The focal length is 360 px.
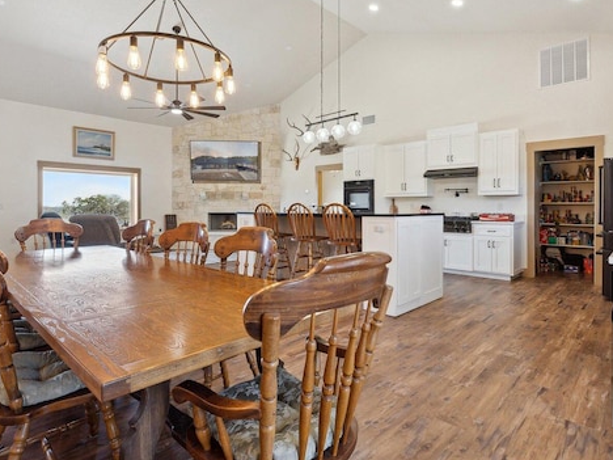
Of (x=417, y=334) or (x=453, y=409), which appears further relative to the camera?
(x=417, y=334)

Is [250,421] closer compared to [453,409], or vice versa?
[250,421]

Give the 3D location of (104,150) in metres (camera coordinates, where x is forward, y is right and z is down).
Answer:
(7.90, -4.49, -1.77)

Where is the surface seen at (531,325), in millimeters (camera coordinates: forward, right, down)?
(3369, 2021, 862)

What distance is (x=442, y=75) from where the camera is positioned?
6.42 m

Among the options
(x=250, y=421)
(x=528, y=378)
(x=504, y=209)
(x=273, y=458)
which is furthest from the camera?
(x=504, y=209)

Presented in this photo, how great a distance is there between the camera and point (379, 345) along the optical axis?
2888 mm

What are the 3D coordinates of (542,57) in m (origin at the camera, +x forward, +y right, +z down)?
(5.49, 3.49, -2.56)

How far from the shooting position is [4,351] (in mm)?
1054

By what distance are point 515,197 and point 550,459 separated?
16.5 ft

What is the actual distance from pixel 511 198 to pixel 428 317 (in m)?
3.36

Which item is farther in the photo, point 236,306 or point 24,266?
point 24,266

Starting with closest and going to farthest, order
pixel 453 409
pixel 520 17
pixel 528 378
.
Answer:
1. pixel 453 409
2. pixel 528 378
3. pixel 520 17

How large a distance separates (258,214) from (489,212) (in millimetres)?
3900

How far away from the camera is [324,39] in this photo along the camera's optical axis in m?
6.88

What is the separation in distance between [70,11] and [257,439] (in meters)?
6.04

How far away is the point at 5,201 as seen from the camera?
674 cm

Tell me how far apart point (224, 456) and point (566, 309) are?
4.12 meters

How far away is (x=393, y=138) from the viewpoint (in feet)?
23.3

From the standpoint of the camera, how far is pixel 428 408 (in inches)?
78.2

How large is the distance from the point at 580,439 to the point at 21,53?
7824 mm

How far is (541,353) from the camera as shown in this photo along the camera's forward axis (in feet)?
8.97

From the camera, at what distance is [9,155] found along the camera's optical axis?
676 centimetres
